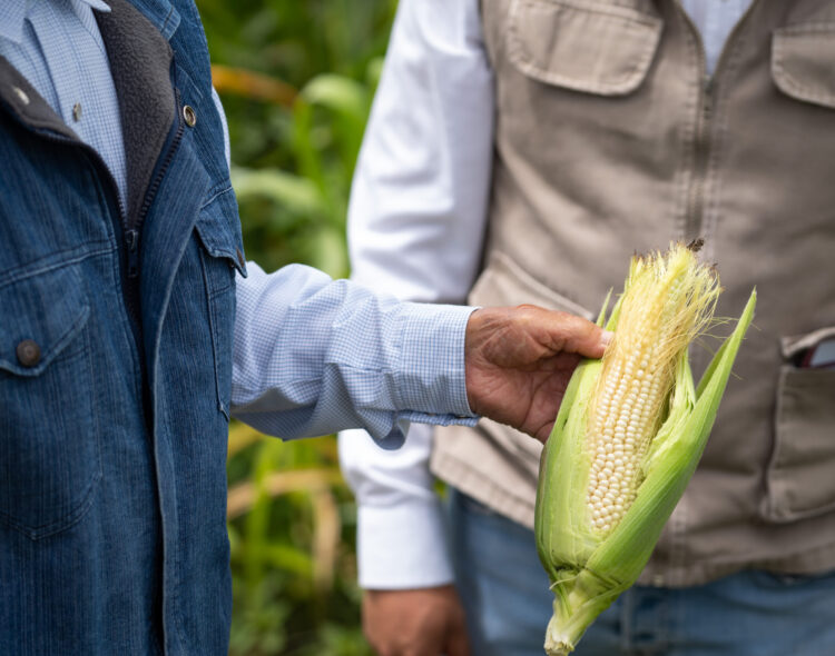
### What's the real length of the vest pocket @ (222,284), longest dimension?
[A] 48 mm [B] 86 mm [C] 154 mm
C

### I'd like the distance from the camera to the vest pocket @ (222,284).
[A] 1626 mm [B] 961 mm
B

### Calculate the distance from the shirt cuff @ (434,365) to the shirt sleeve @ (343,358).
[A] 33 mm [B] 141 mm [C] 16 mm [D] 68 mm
D

